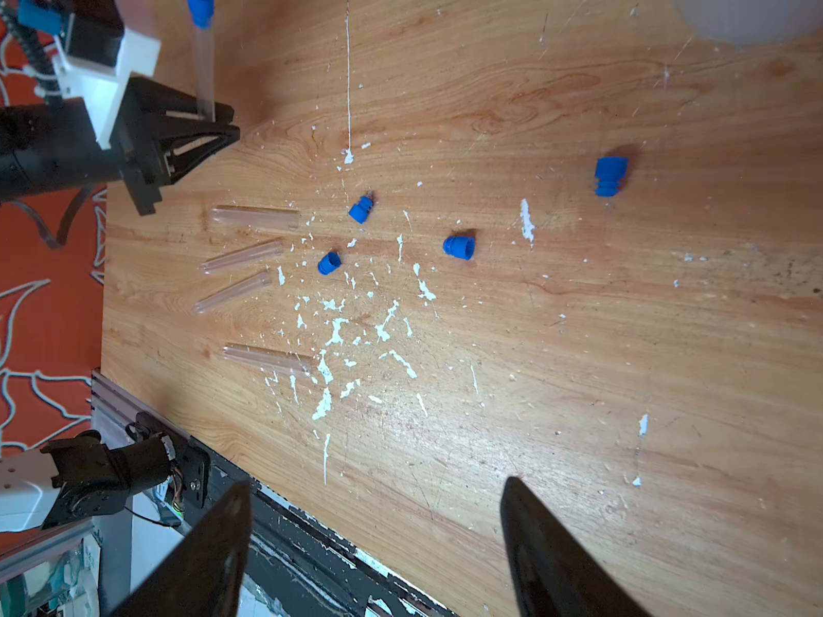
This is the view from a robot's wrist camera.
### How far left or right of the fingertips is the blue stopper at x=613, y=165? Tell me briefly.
Should be 0.139 m to the right.

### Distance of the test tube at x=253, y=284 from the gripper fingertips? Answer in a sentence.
It's 0.350 m.

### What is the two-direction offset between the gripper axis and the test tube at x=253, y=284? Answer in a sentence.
The gripper should go 0.150 m to the left and 0.076 m down.

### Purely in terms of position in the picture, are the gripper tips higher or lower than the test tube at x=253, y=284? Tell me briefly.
In the picture, the gripper tips appear lower than the test tube at x=253, y=284.

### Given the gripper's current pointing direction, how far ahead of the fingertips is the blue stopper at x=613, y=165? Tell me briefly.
About 0.158 m, forward only.

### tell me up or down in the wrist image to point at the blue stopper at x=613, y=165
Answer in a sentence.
That's a move up.

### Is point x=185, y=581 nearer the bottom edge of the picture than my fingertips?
Yes.

